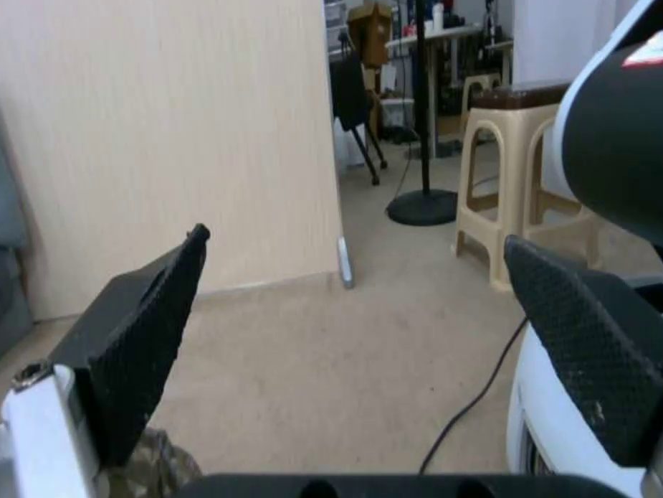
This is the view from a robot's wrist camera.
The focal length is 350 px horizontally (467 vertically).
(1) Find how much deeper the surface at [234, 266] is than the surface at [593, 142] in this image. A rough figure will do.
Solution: With the surface at [593, 142] set to zero depth, the surface at [234, 266] sits at 102 cm.
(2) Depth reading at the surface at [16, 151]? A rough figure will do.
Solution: The surface at [16, 151] has a depth from the camera of 122 cm.
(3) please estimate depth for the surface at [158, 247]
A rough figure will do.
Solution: From the viewpoint of this photo, the surface at [158, 247] is 133 cm away.
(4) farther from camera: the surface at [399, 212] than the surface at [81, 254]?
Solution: Yep
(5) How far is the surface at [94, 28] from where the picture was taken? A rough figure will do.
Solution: From where the picture was taken, the surface at [94, 28] is about 116 cm away.
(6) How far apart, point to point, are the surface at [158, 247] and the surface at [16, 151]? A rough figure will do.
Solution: Between the surface at [158, 247] and the surface at [16, 151], the distance is 53 cm.
